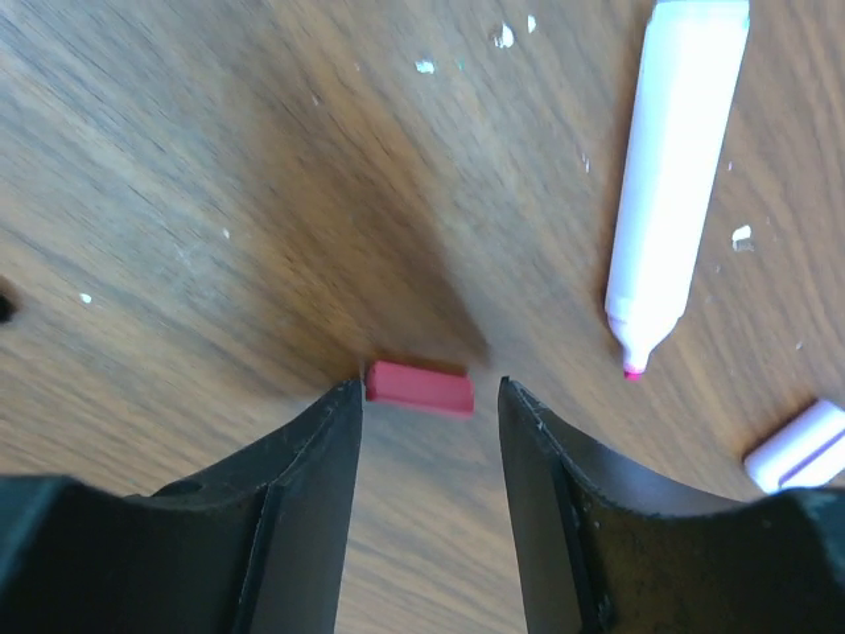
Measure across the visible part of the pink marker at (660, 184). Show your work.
Actual span ≈ 2.2 cm
Edge pixels: (625, 177), (709, 194)
Span in the image = √((709 - 625)² + (194 - 177)²) = 86 px
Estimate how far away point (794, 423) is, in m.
0.200
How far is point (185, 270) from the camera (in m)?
0.127
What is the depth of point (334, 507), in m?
0.109
